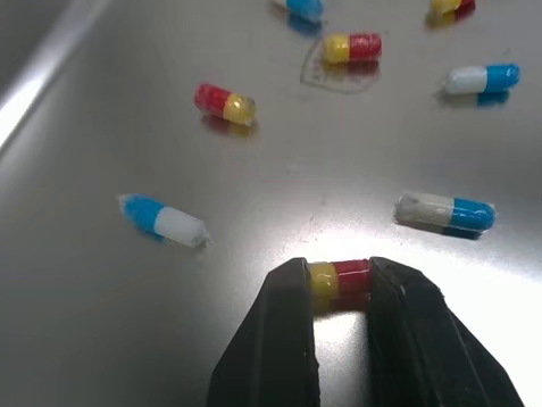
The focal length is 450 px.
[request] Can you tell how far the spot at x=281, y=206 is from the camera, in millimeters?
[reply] around 118 mm
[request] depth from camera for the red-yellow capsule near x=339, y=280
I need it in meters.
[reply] around 0.100 m
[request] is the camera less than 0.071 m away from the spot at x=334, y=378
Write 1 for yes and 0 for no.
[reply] 0
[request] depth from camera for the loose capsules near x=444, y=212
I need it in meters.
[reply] around 0.108 m
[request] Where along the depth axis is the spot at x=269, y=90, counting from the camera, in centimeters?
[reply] around 13.7 cm
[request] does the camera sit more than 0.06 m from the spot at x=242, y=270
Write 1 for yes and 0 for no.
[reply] 1
